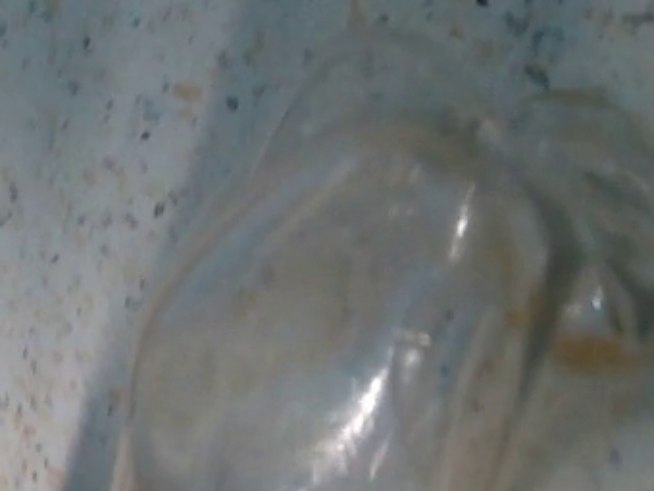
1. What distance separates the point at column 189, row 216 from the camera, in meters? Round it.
0.12 m
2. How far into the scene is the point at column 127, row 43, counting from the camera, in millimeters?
122 mm
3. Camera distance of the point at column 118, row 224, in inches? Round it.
5 in
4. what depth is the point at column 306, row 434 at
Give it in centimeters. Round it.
12 cm
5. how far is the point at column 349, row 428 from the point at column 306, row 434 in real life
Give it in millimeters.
8 mm
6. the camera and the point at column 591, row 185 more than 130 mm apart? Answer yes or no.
No
